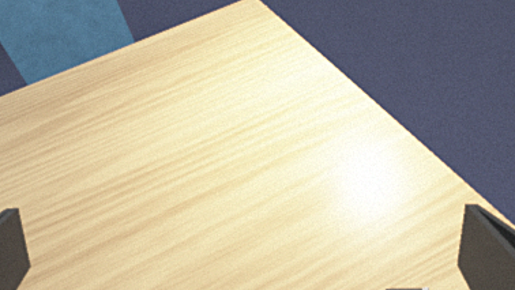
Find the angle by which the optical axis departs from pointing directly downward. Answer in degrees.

46

